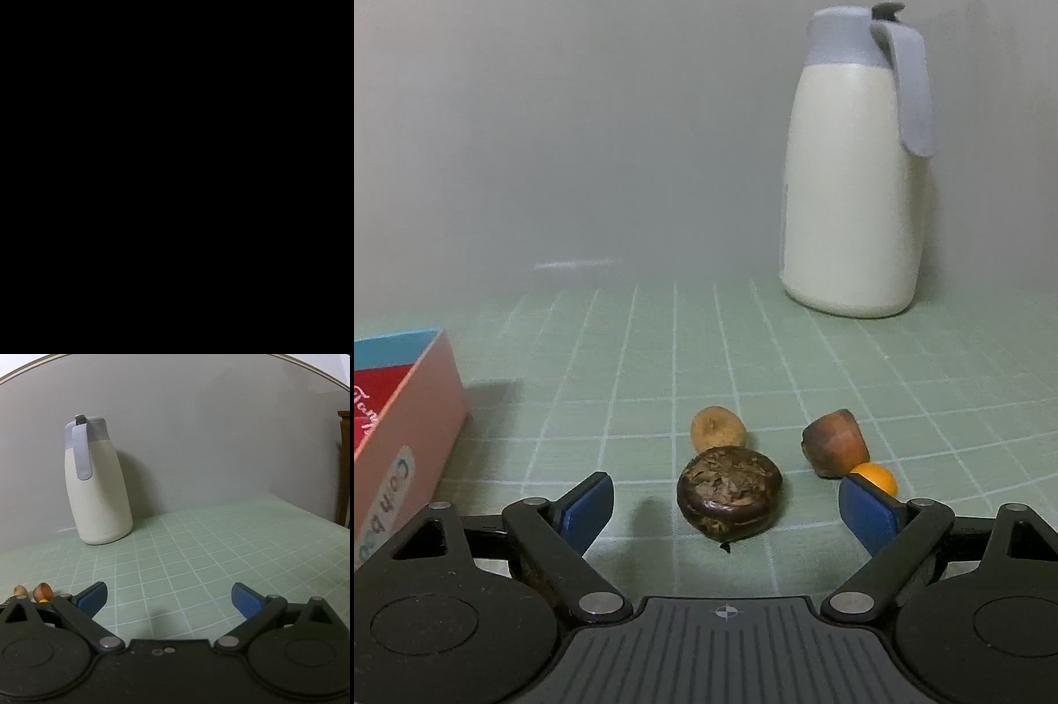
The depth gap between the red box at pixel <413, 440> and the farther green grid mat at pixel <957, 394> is 8.0 cm.
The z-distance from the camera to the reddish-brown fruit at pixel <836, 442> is 17.3 cm.
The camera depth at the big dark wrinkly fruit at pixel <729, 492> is 15.4 cm.
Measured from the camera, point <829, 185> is 30.1 cm away.
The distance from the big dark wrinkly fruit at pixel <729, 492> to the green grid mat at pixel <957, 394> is 18.1 cm.
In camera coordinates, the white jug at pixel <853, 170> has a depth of 28.6 cm.
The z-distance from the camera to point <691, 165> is 40.8 cm.
